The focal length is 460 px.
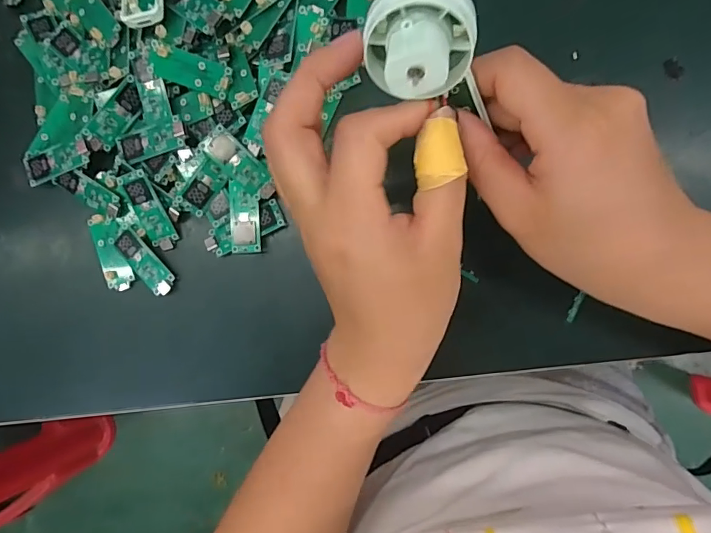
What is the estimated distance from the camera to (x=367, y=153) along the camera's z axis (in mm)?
166

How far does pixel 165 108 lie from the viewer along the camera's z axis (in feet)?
0.904

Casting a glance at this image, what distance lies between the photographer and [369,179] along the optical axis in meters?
0.167

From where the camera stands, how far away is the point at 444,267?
0.190 m

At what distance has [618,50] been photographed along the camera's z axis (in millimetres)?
272

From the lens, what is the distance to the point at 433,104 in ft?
0.594

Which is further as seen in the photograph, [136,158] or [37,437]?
[37,437]

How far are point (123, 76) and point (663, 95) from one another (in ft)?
1.033

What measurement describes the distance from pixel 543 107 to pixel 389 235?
7.2 cm

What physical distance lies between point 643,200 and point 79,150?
29.7 cm

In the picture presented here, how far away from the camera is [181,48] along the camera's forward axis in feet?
0.864

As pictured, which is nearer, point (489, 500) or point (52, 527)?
point (489, 500)

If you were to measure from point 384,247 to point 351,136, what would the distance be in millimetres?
42

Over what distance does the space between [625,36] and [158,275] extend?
1.021 ft

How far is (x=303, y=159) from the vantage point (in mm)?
172

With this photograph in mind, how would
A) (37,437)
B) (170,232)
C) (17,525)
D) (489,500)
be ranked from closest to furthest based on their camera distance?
(489,500) → (170,232) → (37,437) → (17,525)

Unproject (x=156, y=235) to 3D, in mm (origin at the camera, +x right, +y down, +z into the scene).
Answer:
(-127, -20, 288)

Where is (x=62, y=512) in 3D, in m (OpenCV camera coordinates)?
(-0.744, 0.624, 1.132)

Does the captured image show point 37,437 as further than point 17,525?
No

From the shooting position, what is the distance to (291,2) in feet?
0.870

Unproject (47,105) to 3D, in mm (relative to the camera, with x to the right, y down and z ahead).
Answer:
(-200, -105, 289)

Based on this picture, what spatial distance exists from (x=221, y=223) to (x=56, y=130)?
12.2cm

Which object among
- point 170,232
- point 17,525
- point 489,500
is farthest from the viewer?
point 17,525
